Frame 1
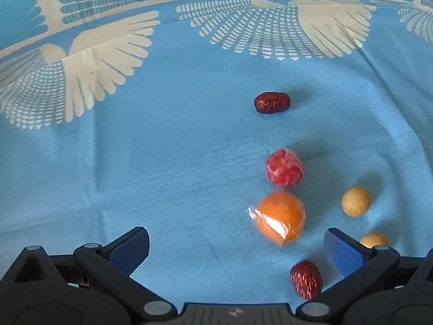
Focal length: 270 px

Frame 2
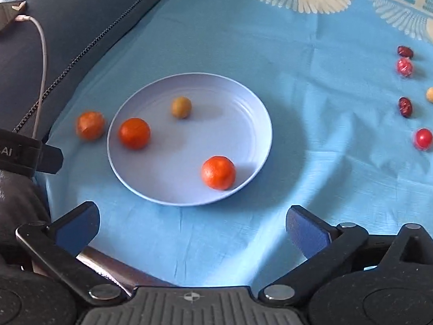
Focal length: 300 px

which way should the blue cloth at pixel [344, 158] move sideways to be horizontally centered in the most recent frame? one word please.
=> left
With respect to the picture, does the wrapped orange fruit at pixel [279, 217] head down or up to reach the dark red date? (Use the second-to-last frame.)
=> up
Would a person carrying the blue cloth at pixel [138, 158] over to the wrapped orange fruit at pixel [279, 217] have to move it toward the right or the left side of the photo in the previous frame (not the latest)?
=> right
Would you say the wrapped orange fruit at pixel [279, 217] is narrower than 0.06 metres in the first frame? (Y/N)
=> Y
